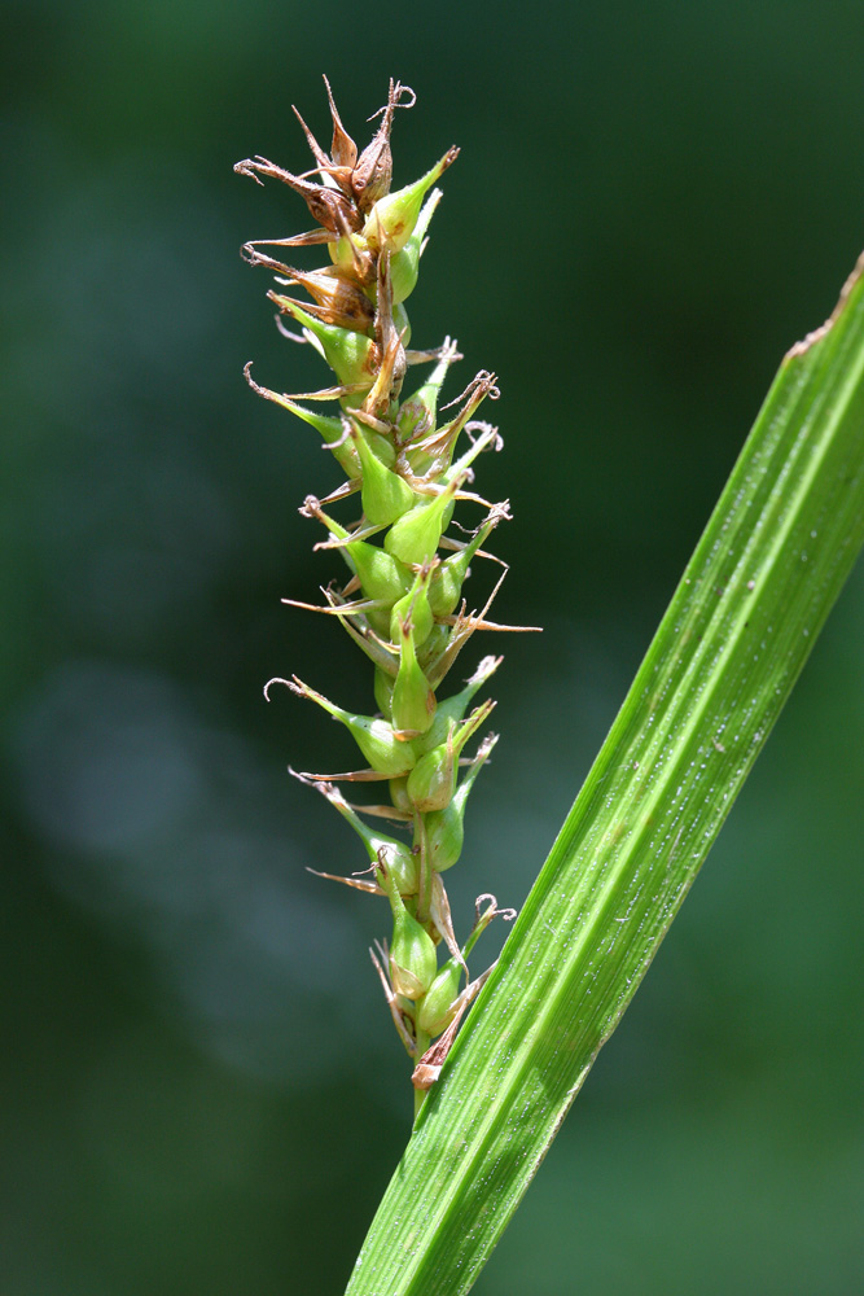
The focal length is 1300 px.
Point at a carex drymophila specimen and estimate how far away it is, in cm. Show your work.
Pixel: (398, 552)
Opposite edges: (328, 86), (421, 1097)
Size in the image = √((421 - 328)² + (1097 - 86)²) = 1015 px
Real size ≈ 4.2 cm
Depth = focal length × real size / size in the image = 1300 × 4.2 / 1015 = 5.4 cm
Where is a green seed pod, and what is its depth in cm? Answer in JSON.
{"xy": [452, 818], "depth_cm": 5.5}
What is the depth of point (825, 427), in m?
0.046
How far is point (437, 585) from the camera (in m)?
0.054
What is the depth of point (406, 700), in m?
0.054
